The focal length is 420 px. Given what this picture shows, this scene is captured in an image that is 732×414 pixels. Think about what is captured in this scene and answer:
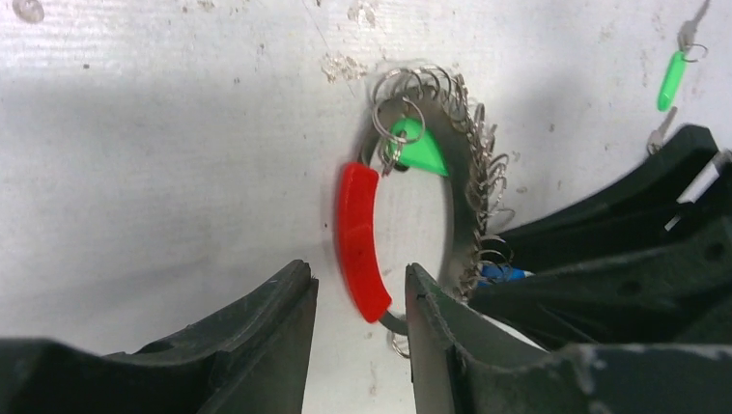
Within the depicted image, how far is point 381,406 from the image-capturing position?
23.5 centimetres

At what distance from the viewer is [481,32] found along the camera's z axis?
21.3cm

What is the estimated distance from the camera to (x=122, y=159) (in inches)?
5.34

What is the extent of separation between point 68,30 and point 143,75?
0.84 inches

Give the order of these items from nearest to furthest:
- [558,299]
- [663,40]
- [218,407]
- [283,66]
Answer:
1. [218,407]
2. [283,66]
3. [558,299]
4. [663,40]

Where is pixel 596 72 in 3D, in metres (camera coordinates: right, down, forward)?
(0.156, -0.090, 0.281)

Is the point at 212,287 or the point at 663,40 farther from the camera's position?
the point at 663,40

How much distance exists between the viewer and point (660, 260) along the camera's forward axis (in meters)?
0.161

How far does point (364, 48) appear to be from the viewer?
177 millimetres

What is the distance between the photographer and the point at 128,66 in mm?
132

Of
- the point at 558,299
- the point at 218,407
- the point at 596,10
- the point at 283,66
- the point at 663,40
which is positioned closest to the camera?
the point at 218,407

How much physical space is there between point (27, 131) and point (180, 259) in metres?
0.060

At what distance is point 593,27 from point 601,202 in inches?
5.13

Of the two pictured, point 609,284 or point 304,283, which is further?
point 609,284

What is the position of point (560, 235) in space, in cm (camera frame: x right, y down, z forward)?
(10.3, 1.5, 21.9)

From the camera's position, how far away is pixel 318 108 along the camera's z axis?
17.1cm

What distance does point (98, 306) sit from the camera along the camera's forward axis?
141 millimetres

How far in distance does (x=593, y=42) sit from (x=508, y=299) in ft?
0.607

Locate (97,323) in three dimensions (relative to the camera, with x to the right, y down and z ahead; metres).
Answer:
(-0.092, 0.040, 0.142)

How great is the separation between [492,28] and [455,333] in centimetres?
18.5

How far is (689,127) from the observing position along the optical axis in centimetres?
18.4

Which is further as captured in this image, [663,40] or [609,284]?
[663,40]

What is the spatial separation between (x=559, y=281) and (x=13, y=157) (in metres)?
0.206
